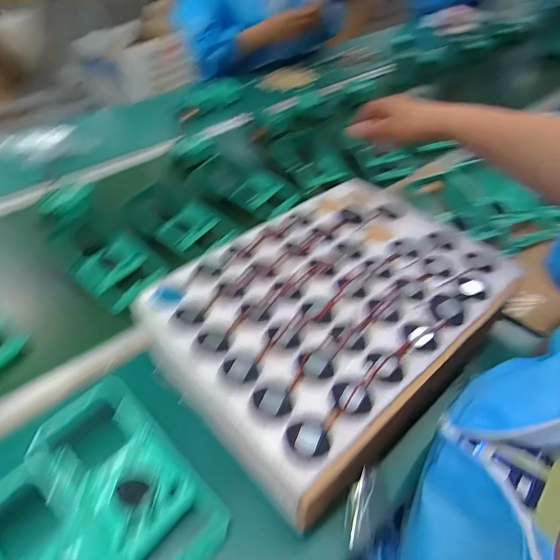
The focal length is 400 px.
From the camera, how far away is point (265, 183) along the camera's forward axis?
712mm

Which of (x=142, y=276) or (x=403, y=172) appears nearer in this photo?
(x=142, y=276)

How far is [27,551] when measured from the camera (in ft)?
1.064

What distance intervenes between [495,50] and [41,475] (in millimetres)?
1756

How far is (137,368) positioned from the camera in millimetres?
471

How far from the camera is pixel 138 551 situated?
319 mm

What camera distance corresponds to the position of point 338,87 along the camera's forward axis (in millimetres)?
1228

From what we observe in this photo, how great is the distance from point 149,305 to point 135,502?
0.573 feet

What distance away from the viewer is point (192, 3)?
1446 mm

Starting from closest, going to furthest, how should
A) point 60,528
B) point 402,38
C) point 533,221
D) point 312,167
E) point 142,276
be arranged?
point 60,528, point 142,276, point 533,221, point 312,167, point 402,38

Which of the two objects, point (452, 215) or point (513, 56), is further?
point (513, 56)

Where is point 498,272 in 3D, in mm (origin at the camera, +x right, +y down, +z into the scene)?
(231, -8, 419)

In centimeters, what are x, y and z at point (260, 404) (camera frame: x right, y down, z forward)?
(-1.5, 9.7, 30.8)

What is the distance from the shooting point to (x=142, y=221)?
2.023 feet

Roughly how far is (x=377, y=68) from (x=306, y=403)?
4.288 ft

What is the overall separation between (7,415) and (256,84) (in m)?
1.139

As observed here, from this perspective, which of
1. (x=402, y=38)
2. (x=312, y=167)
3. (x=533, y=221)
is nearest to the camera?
(x=533, y=221)

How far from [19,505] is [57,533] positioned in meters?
0.055

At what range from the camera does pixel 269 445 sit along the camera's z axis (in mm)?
290

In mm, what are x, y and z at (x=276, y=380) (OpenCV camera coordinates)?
(-3, 82, 322)

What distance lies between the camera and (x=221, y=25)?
135.8cm

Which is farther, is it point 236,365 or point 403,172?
point 403,172

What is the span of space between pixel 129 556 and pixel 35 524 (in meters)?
0.097
